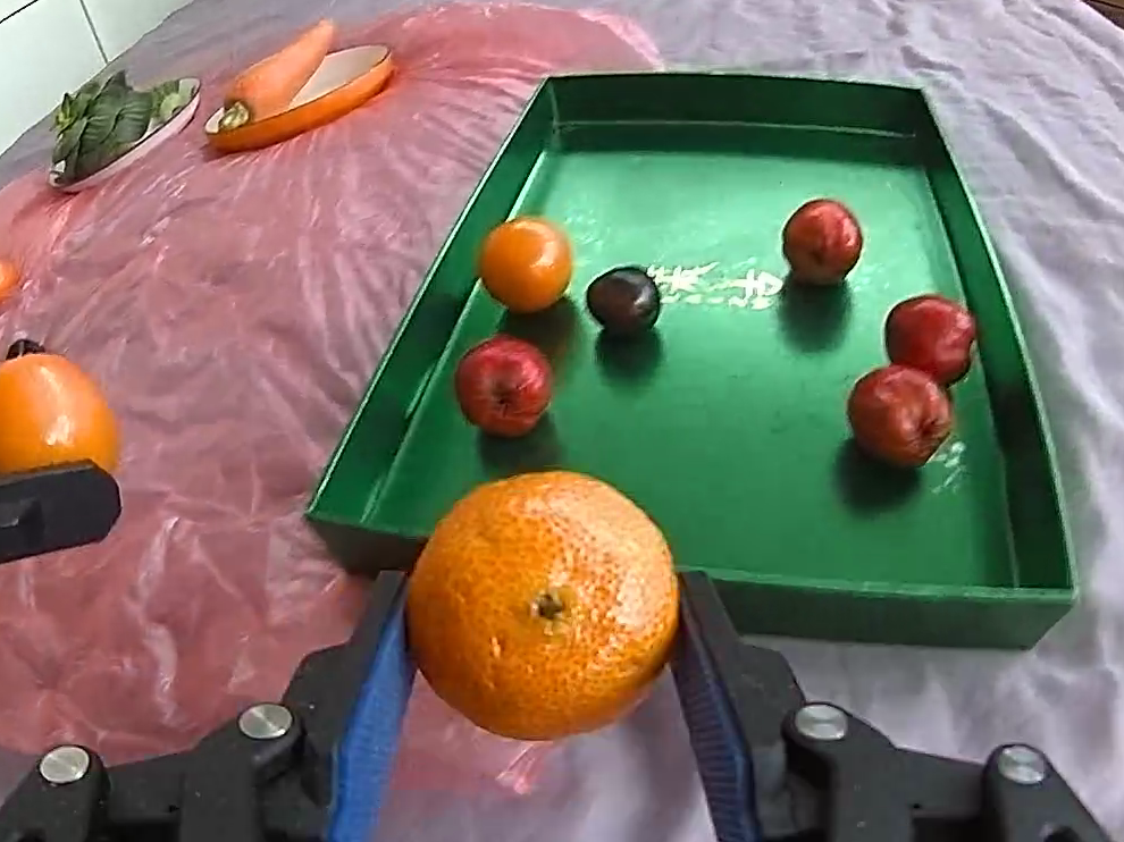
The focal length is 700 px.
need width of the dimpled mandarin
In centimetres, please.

4.2 centimetres

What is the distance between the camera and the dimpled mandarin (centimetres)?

10.1 centimetres

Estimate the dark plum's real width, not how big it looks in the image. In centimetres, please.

2.7 centimetres

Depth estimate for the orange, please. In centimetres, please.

26.6 centimetres

